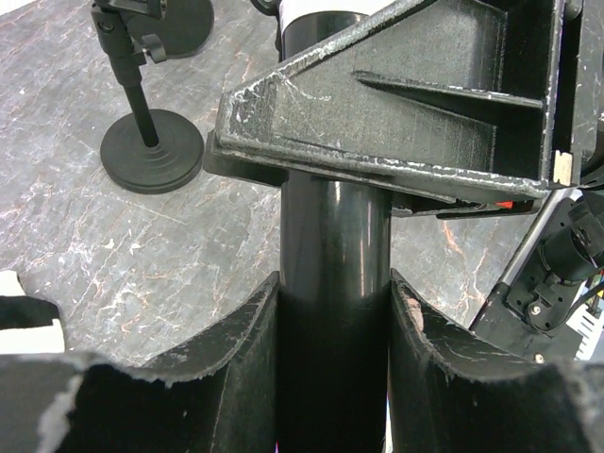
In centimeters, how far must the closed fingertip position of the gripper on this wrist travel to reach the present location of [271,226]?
32.4

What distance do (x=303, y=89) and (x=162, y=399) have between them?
0.076m

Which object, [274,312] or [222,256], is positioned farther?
[222,256]

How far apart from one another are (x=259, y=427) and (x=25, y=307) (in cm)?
37.2

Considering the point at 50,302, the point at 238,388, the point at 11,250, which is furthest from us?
the point at 11,250

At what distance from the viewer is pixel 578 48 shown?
107 mm

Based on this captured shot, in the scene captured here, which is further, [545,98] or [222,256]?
[222,256]

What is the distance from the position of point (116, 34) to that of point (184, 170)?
16.1 centimetres

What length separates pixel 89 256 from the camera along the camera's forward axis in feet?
1.422

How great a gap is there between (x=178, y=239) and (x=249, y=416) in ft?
1.280

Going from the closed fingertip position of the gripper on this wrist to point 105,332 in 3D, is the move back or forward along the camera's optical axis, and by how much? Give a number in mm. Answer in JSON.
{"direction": "forward", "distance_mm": 254}

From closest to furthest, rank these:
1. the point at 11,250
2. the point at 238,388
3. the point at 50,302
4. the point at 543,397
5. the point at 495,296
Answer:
the point at 543,397 < the point at 238,388 < the point at 50,302 < the point at 11,250 < the point at 495,296

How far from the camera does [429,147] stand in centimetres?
10.4

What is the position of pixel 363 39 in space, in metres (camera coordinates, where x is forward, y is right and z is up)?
(0.103, 0.016, 0.048)

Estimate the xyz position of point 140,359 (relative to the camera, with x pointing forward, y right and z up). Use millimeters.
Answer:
(395, -151, -124)

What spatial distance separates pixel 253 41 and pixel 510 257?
0.462m

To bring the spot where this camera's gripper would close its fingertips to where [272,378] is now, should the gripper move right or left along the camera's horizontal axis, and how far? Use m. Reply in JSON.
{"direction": "left", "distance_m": 0.019}

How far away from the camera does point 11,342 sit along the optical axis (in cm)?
36.3

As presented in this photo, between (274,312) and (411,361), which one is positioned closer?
(411,361)

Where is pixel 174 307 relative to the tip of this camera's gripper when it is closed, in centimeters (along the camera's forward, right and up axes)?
(27.1, -13.9, -6.2)

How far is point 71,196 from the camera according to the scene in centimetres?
46.0

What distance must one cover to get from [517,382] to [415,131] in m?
0.077

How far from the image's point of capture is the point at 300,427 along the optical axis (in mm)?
115

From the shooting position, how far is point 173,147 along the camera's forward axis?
1.569ft

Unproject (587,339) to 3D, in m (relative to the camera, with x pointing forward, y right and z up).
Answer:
(0.447, 0.335, -0.133)

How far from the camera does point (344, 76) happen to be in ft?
0.333

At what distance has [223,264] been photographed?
444mm
